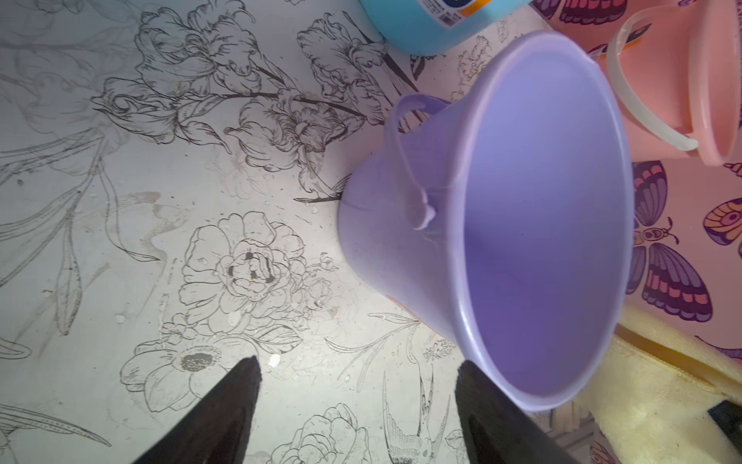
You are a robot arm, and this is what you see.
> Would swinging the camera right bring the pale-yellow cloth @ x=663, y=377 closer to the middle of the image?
yes
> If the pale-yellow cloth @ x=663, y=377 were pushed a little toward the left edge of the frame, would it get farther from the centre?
no
